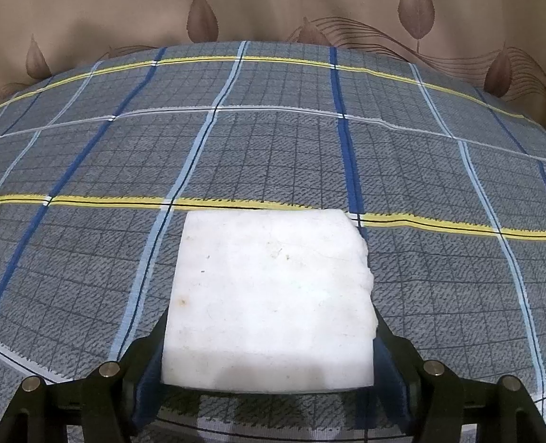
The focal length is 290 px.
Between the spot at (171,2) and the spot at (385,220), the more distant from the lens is the spot at (171,2).
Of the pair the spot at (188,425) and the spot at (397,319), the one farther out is the spot at (397,319).
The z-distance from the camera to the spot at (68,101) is 0.274 m.
